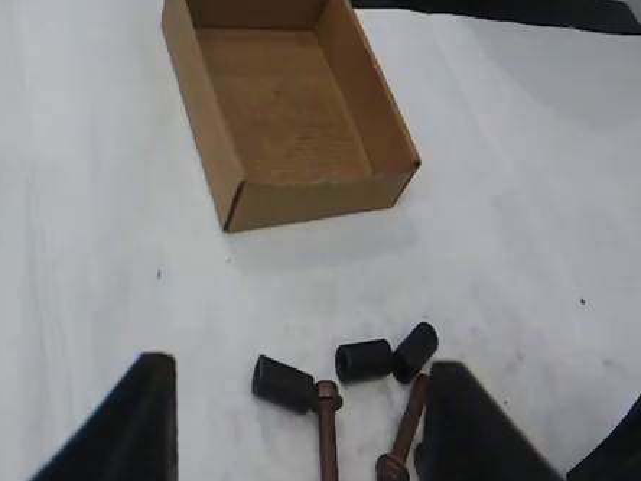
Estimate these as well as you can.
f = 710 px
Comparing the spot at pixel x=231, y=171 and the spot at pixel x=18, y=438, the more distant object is the spot at pixel x=231, y=171.
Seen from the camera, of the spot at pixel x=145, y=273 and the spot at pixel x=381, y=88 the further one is the spot at pixel x=381, y=88.
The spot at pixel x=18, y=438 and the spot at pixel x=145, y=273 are 9.3 cm apart.
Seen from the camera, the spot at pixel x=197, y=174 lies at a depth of 39.1 cm.
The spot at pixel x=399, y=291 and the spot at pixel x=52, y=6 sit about 26.5 cm from each other.
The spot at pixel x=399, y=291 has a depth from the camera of 40.1 cm.
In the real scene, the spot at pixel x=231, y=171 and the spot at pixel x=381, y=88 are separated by 12.7 cm, point to point.
